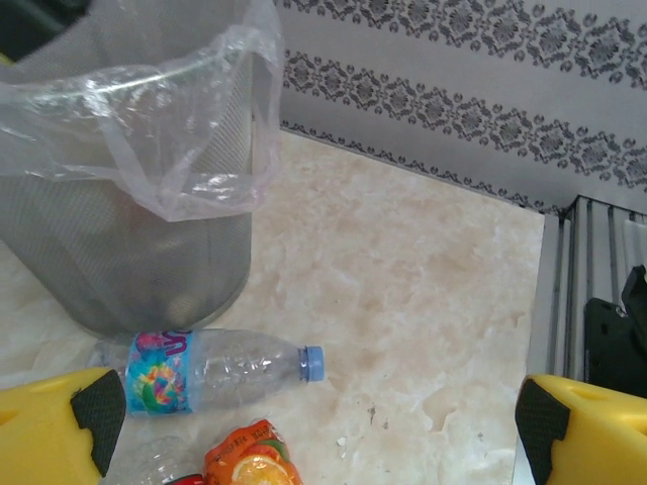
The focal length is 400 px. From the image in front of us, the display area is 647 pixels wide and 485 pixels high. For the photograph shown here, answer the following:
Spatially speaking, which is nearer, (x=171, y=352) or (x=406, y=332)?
(x=171, y=352)

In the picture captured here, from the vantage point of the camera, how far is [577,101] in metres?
0.532

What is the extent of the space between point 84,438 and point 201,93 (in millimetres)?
191

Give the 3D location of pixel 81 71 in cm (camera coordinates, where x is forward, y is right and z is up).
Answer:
(40.5, -24.2, 18.0)

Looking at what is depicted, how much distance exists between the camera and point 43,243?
29.1 cm

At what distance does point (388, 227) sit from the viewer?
0.542 metres

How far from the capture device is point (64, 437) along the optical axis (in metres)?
0.074

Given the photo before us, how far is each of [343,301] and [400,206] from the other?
0.191m

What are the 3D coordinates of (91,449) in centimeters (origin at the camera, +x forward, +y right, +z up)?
(8.2, -4.7, -4.3)

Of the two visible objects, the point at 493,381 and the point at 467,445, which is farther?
the point at 493,381

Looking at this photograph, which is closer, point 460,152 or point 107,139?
point 107,139

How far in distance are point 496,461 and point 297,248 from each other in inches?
12.09

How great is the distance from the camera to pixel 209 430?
350 mm

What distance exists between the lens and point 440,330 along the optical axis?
43.4 cm

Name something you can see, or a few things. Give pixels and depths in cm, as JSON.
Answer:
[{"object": "blue-capped bottle", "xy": [207, 372], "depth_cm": 32.5}]

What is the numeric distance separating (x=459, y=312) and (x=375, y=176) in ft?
0.850

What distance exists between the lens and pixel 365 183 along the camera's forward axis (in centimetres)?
60.6

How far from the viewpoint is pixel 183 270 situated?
0.347 meters
